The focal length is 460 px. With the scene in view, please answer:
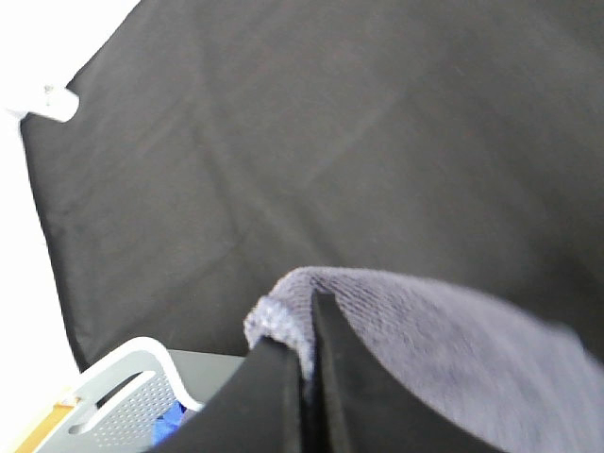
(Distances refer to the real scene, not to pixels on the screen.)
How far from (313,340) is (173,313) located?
578mm

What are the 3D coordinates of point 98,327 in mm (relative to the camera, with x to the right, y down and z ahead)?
(-302, 183, 703)

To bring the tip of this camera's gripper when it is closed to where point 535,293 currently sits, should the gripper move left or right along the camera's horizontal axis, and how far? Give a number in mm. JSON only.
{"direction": "right", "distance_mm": 209}

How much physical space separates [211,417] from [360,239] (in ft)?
1.508

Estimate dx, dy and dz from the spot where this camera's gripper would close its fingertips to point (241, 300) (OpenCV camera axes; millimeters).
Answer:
(-74, 87, 461)

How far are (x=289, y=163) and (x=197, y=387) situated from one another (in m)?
0.311

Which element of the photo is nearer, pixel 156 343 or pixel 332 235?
pixel 156 343

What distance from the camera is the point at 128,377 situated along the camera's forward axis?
465 millimetres

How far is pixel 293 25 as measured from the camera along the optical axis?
2.205 feet

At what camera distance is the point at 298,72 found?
0.643 m

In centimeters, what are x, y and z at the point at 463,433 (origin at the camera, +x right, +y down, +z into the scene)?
(2.2, 3.0, 6.2)

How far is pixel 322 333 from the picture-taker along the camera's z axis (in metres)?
0.095

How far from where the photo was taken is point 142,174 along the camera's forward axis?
2.488 feet

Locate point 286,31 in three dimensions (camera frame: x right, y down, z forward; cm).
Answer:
(-2.0, -25.2, 67.7)

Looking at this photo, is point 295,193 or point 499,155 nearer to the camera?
point 499,155

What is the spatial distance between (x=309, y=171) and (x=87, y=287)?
420 millimetres

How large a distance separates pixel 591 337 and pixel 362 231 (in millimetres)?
231

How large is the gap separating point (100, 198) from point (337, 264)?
475 millimetres

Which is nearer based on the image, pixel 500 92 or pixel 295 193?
pixel 500 92

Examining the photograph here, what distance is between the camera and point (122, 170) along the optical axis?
790 mm

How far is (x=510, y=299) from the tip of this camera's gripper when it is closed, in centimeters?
36.3

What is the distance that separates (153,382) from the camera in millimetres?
474

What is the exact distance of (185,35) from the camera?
0.805 m

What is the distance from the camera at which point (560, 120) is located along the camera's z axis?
0.447 meters

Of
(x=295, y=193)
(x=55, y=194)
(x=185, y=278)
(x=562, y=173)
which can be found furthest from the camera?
(x=55, y=194)

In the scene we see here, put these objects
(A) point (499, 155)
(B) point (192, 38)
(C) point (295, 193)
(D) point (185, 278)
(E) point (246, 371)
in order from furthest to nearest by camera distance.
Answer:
(B) point (192, 38)
(D) point (185, 278)
(C) point (295, 193)
(A) point (499, 155)
(E) point (246, 371)

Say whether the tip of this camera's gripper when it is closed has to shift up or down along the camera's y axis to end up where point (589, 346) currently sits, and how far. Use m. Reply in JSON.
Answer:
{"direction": "down", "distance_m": 0.084}
